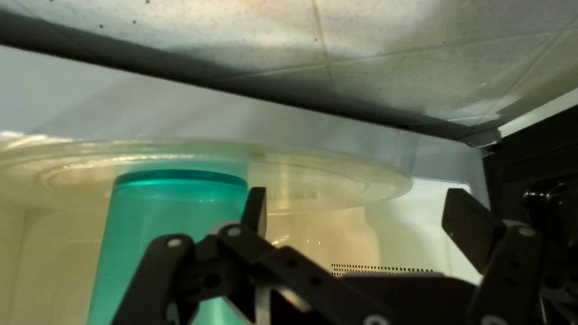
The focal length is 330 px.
Depth of the surface at (335, 212) from the viewer?
~15.1 inches

Which is closest to the camera between the glossy black microwave door at (529, 155) and the surface at (169, 47)?
the surface at (169, 47)

Looking at this photo, what's the depth of the surface at (293, 293)?
~3.2 inches

